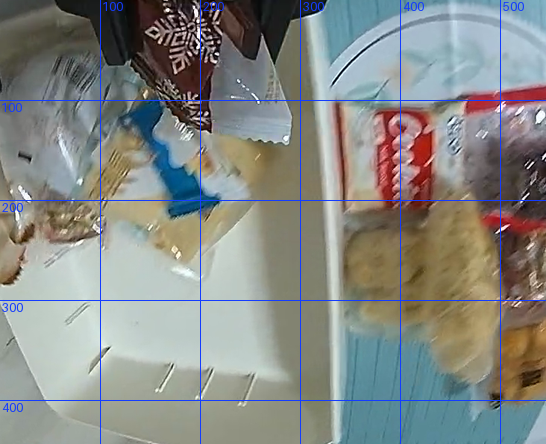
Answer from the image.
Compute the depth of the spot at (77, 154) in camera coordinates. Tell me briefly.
It's roughly 0.252 metres from the lens.
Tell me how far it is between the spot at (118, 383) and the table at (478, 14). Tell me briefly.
It comes to 0.392 metres.
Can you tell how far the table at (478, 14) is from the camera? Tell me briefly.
Roughly 0.222 metres from the viewpoint.
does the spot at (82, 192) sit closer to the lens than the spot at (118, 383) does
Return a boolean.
true
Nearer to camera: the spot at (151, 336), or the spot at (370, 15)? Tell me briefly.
It's the spot at (370, 15).
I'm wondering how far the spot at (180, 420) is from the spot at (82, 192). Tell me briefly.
About 0.195 metres, straight-line.
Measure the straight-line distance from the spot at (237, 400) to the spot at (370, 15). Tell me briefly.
Around 0.296 metres, point to point.
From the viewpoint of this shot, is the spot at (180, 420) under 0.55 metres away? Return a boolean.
true
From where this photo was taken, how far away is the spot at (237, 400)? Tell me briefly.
I'd estimate 0.354 metres.
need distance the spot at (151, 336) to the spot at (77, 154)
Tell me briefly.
Roughly 0.196 metres in a straight line.
